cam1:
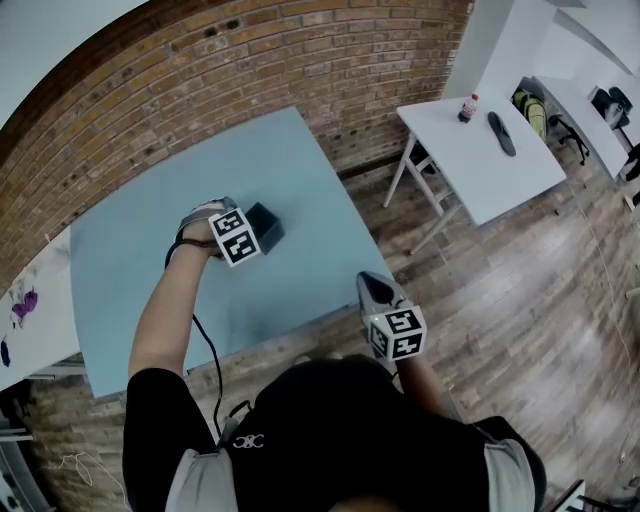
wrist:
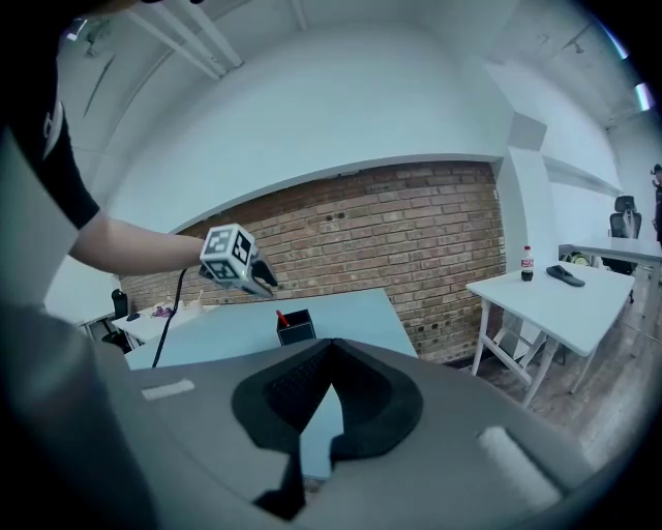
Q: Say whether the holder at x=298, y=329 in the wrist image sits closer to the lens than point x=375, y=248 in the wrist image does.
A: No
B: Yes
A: B
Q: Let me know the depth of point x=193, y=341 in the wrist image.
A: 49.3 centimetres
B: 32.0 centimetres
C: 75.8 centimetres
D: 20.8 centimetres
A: A
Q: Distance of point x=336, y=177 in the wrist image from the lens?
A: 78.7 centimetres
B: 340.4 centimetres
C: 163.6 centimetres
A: A
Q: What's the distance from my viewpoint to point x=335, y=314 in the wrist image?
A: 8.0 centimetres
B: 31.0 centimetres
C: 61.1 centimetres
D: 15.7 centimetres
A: C
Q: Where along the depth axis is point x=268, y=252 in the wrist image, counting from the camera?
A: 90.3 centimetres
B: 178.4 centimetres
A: A
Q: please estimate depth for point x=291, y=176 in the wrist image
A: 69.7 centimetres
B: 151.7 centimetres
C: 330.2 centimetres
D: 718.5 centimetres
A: A
